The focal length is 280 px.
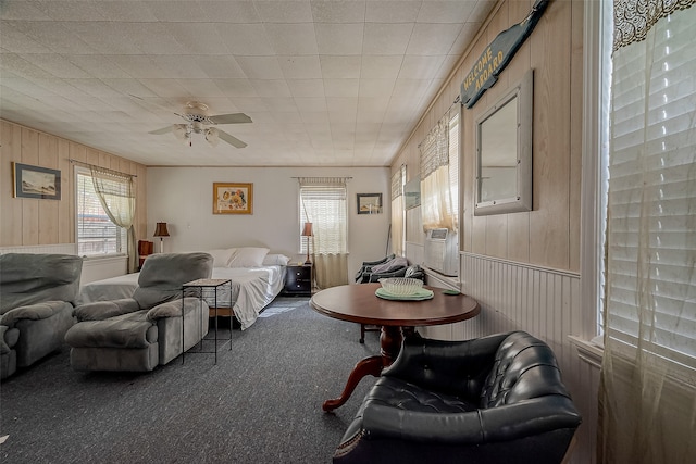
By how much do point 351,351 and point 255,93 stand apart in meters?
2.67

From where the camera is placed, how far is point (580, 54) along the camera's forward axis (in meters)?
1.04

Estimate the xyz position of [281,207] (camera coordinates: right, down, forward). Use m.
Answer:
(-1.31, -0.49, 5.57)

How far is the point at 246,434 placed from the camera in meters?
1.67

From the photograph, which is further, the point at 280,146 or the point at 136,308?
the point at 280,146

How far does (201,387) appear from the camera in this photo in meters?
2.18

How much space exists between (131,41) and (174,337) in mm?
2332

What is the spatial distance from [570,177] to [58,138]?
5745 mm

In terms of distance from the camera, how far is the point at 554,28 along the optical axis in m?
1.19

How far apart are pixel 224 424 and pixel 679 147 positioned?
7.75ft

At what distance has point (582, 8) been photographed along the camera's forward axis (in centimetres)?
104

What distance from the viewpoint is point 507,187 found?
5.01ft

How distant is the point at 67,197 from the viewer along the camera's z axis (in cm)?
408

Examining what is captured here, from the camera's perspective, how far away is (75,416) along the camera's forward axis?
5.97 ft

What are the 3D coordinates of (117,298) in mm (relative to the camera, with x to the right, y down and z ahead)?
(-2700, 779, 3330)

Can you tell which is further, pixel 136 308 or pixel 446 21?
pixel 136 308

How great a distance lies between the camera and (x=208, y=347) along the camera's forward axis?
2955 millimetres

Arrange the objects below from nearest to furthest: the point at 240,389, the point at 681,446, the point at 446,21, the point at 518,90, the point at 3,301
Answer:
the point at 681,446, the point at 518,90, the point at 446,21, the point at 240,389, the point at 3,301

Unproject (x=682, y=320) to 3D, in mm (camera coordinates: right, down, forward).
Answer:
(826, 218, 701)

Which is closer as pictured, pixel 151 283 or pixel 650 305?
pixel 650 305

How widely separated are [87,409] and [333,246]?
3.97 m

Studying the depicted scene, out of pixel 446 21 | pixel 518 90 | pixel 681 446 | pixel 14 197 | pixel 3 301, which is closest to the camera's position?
pixel 681 446

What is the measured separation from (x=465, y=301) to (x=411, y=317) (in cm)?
54
